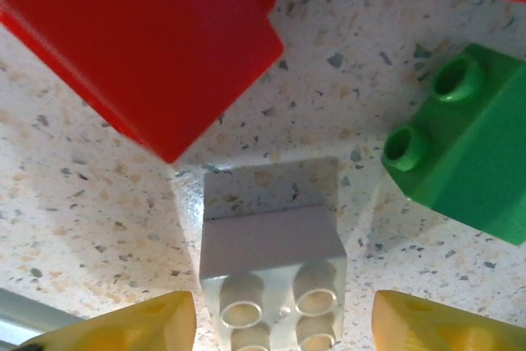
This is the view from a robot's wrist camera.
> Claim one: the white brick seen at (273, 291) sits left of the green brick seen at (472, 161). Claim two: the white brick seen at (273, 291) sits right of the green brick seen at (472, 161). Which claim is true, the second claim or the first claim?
The first claim.
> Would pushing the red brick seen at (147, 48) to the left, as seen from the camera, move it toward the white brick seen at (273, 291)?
No.
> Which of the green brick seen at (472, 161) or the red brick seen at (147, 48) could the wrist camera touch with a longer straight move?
The green brick.
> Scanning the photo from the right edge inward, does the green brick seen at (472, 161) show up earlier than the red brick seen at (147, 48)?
Yes.
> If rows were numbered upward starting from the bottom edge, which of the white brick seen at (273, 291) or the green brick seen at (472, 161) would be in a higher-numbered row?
The green brick.
